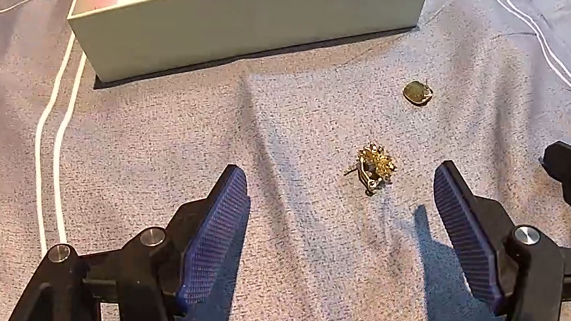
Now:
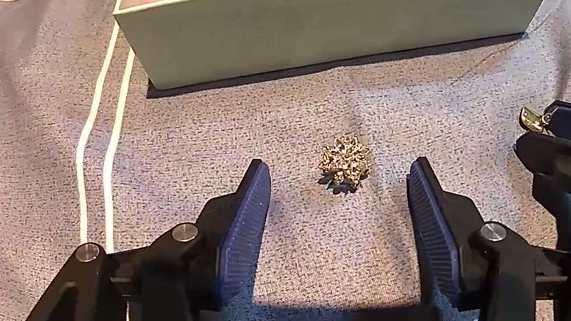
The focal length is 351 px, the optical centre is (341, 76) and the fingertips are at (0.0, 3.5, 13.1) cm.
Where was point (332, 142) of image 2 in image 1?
[230, 116]
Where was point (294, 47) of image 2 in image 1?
[207, 44]
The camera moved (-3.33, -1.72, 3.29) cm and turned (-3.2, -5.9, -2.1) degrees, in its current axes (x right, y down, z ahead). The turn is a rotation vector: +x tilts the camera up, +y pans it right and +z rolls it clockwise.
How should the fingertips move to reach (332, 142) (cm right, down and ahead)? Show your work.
Same point in image 1: (230, 116)
Lens distortion: too large to triangulate
Estimated depth ~ 13.1 cm
Right of the camera = (x - centre x) * depth / focal length = (332 - 341) * 13.1 / 351 = -0.3 cm
Down from the camera = (y - centre y) * depth / focal length = (142 - 76) * 13.1 / 351 = 2.5 cm
From the fingertips = (right, down, depth) - fingertips = (-0.3, 2.5, 13.1) - (0.0, 3.5, 13.1) = (-0.3, -1.0, 0.0) cm
Would closing now pinch that exact spot? yes
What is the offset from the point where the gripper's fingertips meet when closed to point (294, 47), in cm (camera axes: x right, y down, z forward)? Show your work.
Same point in image 1: (207, 44)
Lens distortion: too large to triangulate
Estimated depth ~ 14.4 cm
Right of the camera = (x - centre x) * depth / focal length = (294 - 341) * 14.4 / 351 = -1.9 cm
Down from the camera = (y - centre y) * depth / focal length = (47 - 76) * 14.4 / 351 = -1.2 cm
From the fingertips = (right, down, depth) - fingertips = (-1.9, -1.2, 14.4) - (0.0, 3.5, 13.1) = (-1.9, -4.7, 1.3) cm
Would closing now pinch that exact spot? no
